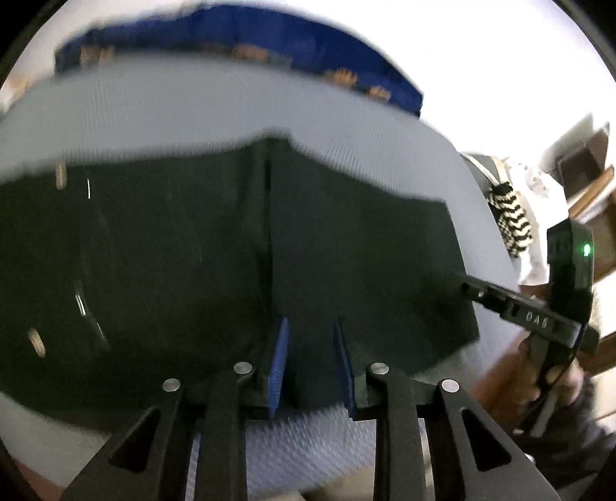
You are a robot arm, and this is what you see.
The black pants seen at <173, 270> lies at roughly 0.137 m from the camera.
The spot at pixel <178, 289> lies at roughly 0.135 m from the camera.
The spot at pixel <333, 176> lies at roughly 0.227 m from the camera.
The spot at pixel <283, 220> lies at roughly 0.184 m from the camera.
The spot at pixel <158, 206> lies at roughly 0.143 m from the camera.
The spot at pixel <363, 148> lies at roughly 0.306 m from the camera.
